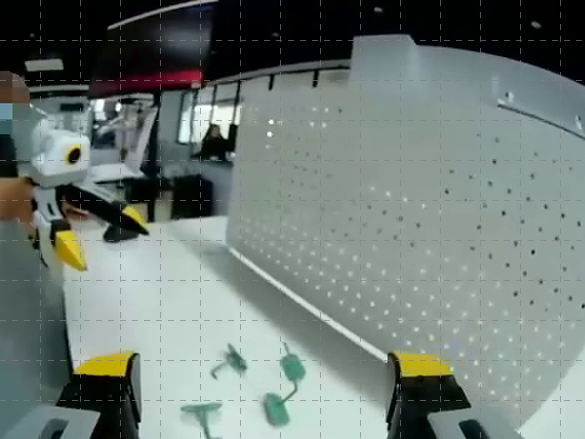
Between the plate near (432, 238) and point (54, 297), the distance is 55.0cm.
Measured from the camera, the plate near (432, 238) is 29.2cm away.
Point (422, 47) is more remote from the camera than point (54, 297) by 190.9cm.
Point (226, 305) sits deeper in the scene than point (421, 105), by 12.8cm.
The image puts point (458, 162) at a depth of 26.0cm.
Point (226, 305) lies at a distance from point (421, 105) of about 41.6cm.
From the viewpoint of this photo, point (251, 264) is 57.2cm away.
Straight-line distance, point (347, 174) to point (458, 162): 16.5cm.
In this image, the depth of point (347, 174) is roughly 37.6cm.
